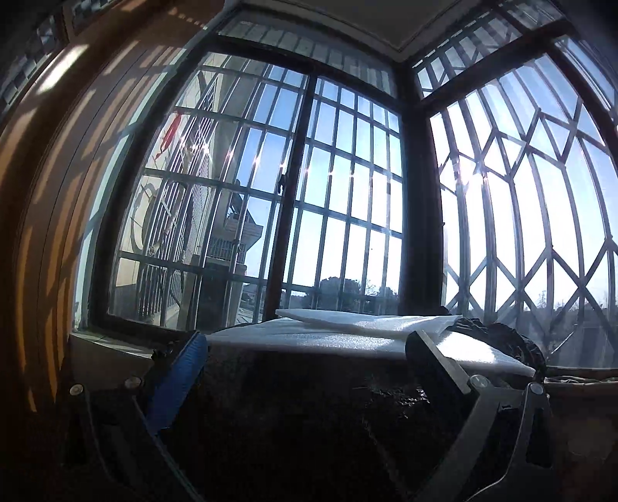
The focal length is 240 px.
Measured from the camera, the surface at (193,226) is 76.8 centimeters away.
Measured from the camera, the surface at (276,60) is 83.7 centimeters away.
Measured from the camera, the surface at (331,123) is 104.5 centimeters away.
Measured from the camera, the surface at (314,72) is 89.3 centimeters away.
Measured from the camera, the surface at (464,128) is 79.1 centimeters away.
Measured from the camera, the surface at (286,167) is 86.6 centimeters away.
